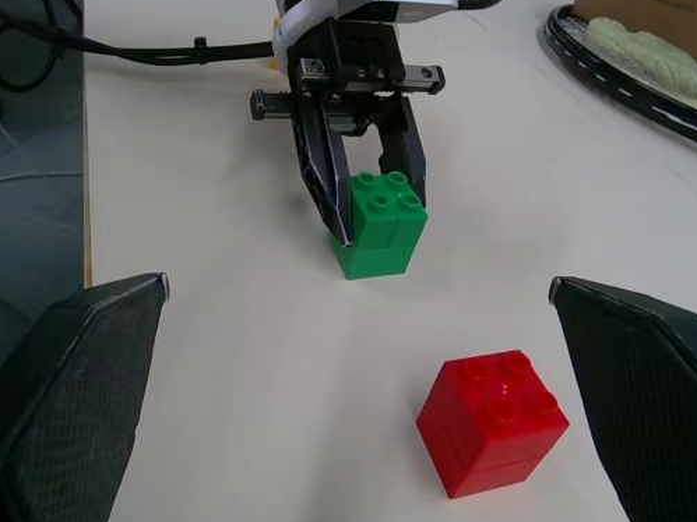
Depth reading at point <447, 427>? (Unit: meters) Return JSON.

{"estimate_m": 0.174}

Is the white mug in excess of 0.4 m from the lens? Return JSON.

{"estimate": null}

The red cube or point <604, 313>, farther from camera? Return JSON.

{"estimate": "red cube"}

